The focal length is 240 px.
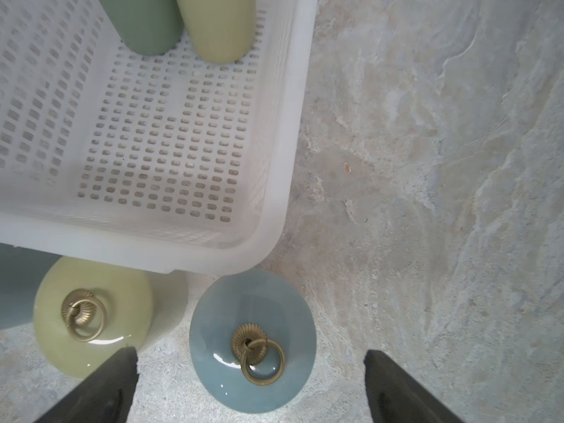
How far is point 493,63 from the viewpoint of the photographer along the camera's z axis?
0.308 m

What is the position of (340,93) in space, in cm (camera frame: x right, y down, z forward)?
(6.3, -12.3, 28.6)

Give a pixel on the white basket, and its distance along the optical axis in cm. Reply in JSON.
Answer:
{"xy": [125, 252], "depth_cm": 13.0}

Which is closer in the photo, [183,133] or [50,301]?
[50,301]

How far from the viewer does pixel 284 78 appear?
16.8 centimetres

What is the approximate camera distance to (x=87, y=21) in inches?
9.73

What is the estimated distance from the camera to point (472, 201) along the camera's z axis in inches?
10.67

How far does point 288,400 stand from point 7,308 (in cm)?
21.7

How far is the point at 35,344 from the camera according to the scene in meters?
0.200

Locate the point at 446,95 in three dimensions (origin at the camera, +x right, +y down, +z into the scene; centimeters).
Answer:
(17.7, -11.8, 29.6)

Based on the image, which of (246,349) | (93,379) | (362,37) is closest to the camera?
(93,379)

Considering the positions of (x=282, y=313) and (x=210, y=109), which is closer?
(x=282, y=313)

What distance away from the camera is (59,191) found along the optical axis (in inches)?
8.92

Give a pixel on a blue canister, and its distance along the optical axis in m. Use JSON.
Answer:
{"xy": [253, 341], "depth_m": 0.132}

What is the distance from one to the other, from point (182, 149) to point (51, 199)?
0.468 ft

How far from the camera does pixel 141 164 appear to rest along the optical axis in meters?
0.247

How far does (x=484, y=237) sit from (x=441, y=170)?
0.240ft

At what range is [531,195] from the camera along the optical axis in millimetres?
277

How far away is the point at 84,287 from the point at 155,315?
0.156 ft
